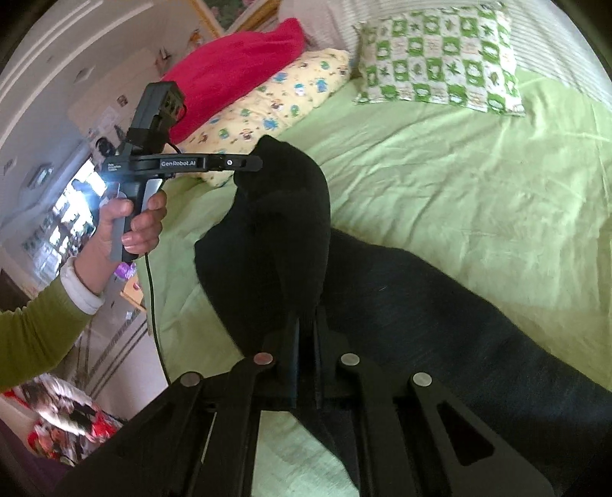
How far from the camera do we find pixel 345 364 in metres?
0.072

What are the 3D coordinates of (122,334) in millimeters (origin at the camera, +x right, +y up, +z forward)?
(-1921, -872, 1831)

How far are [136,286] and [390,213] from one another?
1.703 metres

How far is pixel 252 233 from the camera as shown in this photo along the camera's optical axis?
239 mm

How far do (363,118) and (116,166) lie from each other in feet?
1.358

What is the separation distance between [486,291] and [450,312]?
0.056 m

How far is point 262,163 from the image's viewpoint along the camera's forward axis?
0.241 metres

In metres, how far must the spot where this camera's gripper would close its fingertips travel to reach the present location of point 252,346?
0.080

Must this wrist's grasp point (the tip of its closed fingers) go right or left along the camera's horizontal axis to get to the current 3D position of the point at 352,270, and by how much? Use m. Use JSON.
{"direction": "right", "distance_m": 0.035}

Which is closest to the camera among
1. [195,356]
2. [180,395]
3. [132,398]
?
[180,395]

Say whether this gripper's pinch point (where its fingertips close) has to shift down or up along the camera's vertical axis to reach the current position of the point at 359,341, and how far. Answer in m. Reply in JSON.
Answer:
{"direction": "down", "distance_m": 0.021}

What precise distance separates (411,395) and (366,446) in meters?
0.026

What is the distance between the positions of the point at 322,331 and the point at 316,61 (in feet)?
2.032

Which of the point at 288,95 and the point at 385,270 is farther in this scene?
the point at 288,95

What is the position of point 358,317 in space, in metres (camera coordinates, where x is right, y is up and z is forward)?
(0.036, -0.043, 0.151)

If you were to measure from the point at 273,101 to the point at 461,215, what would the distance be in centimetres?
47.6

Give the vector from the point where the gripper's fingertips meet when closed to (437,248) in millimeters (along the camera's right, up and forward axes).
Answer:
(118, 40, 58)

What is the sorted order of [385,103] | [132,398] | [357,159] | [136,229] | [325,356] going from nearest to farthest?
1. [325,356]
2. [136,229]
3. [357,159]
4. [385,103]
5. [132,398]

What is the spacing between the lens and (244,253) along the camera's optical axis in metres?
0.235

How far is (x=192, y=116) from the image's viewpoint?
41.1 cm

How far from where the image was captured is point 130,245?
7.94 inches

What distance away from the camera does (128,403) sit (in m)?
1.242

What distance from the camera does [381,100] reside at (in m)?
0.399

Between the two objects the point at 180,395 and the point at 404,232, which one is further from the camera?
the point at 404,232

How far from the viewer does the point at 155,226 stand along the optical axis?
21.5 cm

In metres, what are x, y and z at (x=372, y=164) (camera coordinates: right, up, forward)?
(0.093, 0.119, 0.295)

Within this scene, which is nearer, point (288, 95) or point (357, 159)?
point (357, 159)
